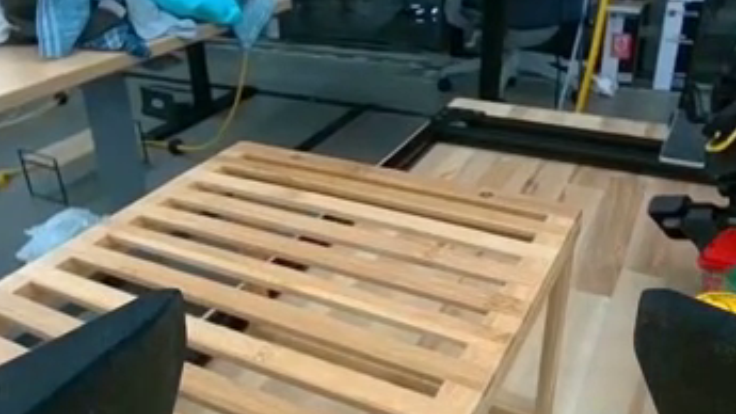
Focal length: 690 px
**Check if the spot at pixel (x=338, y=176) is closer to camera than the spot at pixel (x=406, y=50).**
Yep.

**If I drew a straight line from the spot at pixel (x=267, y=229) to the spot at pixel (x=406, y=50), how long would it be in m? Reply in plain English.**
About 3.19 m.

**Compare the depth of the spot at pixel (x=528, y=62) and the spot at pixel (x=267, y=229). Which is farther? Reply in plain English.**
I think the spot at pixel (x=528, y=62).

